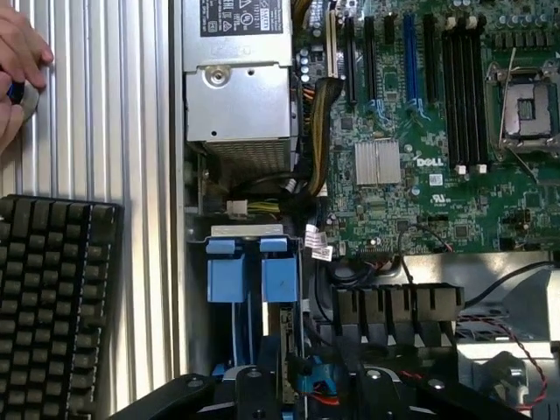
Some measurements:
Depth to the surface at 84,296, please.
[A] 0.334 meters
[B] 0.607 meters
A
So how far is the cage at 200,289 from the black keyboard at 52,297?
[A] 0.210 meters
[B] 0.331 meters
A
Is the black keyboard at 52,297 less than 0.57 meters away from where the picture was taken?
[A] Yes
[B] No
A
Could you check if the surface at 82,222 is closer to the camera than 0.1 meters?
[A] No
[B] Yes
A
